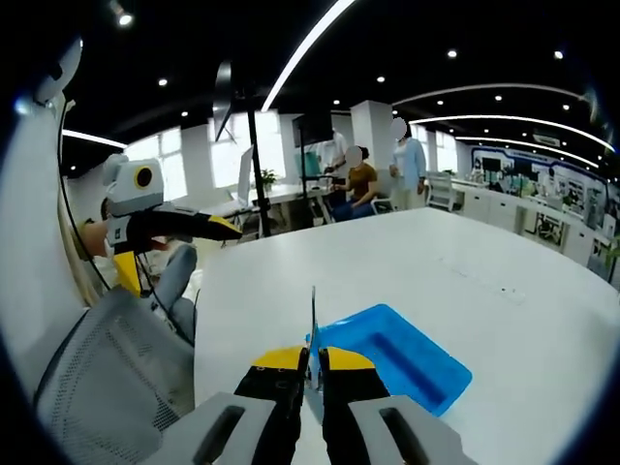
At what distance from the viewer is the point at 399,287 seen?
0.384m

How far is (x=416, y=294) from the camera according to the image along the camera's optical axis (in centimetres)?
35.1

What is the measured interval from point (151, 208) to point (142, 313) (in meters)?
0.147

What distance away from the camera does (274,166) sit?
4085 millimetres

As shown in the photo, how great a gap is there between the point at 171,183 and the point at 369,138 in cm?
411.3

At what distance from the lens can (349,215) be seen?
222.4 cm

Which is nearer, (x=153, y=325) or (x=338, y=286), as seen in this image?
(x=153, y=325)

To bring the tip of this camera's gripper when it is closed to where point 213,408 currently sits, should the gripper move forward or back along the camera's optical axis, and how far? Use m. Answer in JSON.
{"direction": "back", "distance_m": 0.081}

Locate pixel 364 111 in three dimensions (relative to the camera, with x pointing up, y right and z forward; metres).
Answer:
(2.714, 1.040, 3.327)

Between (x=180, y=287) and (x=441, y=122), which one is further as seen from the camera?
(x=441, y=122)

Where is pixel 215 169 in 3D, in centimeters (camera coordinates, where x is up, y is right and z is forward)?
(161.0, -198.6, 362.2)

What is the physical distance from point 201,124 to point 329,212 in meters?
3.351

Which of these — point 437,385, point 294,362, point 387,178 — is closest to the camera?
point 294,362

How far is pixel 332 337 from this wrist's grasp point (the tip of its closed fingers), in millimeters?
125

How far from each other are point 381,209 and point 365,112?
101.77 inches

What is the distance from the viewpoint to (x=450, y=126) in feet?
13.682

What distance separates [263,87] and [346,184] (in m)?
2.412

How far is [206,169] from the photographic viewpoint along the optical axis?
11.646 ft

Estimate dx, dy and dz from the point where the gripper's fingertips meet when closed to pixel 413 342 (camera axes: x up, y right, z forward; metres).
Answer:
(-0.054, 0.118, 0.082)

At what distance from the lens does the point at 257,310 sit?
357 mm

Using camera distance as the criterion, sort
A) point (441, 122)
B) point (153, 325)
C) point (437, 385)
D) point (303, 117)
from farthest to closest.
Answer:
point (441, 122), point (303, 117), point (153, 325), point (437, 385)

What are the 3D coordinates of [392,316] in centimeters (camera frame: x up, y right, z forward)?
(-9.0, 10.5, 24.2)

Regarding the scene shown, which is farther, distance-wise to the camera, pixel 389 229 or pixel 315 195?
pixel 315 195

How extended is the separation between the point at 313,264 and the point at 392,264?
0.199 metres

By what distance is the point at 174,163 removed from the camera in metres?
3.234

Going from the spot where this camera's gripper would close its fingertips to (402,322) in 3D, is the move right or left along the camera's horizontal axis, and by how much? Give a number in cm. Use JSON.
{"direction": "right", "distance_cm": 10.9}

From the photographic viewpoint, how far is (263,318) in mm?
336
